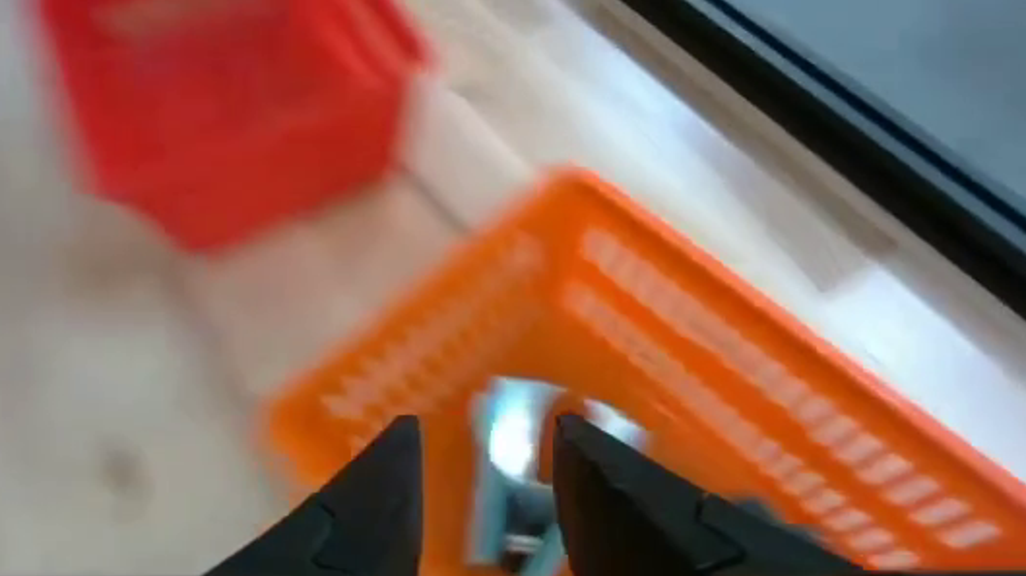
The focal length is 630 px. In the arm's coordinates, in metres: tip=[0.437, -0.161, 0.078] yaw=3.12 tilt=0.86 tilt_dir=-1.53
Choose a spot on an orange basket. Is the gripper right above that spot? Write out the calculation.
Orange basket: at (580, 299)
Where the gripper would land: (502, 539)
Error right in the image ≈ 0.028 m
Error up in the image ≈ 0.076 m
Image right, in the arm's axes = (cos(yaw), sin(yaw)) = (cos(3.12), sin(3.12)) = (-1.000, 0.022)
Image up, in the arm's axes = (-sin(yaw), cos(yaw)) = (-0.022, -1.000)
Move = error right × image right + error up × image up = 0.028 × (-1.000, 0.022) + 0.076 × (-0.022, -1.000) = (-0.030, -0.075) m
Goal = tip + move = (0.437, -0.161) + (-0.030, -0.075) = (0.407, -0.236) m
Distance to move = √((-0.030)² + (-0.075)²) = 0.081 m
Lined up (within 0.02 m)? 0.081 ≥ 0.02, so no
